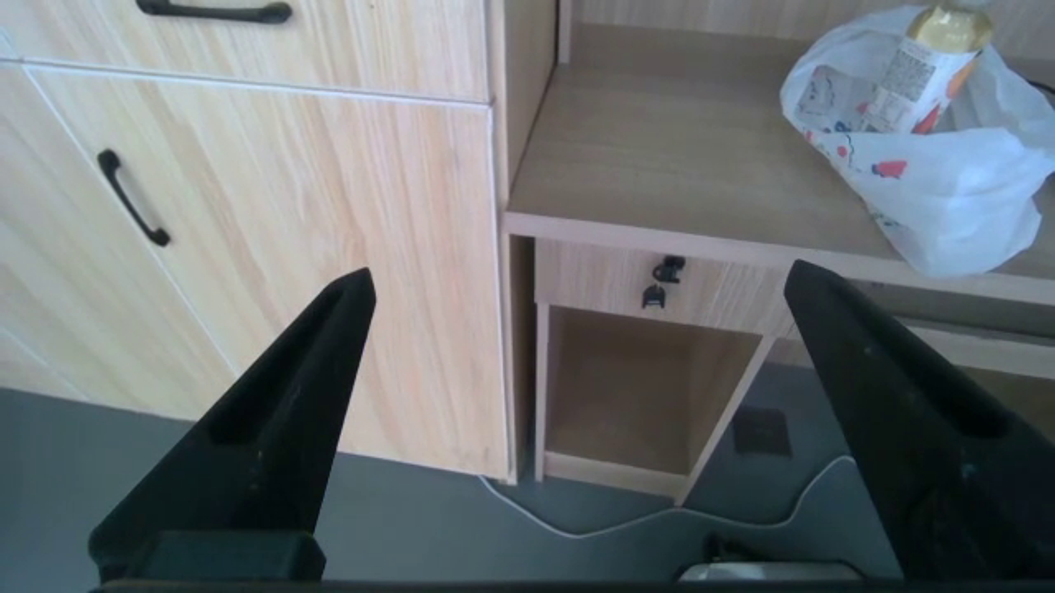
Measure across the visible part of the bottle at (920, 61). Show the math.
Physical size ≈ 6.6 cm
Endpoints: (899, 49), (961, 83)
Apparent size = √((961 - 899)² + (83 - 49)²) = 71 px
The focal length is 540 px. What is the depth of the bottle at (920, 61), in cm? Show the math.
Depth = focal length × physical size / apparent size = 540 × 6.6 / 71 = 50.2 cm
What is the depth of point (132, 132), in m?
0.51
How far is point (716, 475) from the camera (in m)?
1.04
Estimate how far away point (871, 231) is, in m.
0.51
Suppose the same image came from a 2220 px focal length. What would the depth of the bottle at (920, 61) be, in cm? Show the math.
Depth = focal length × physical size / apparent size = 2220 × 6.6 / 71 = 206.4 cm
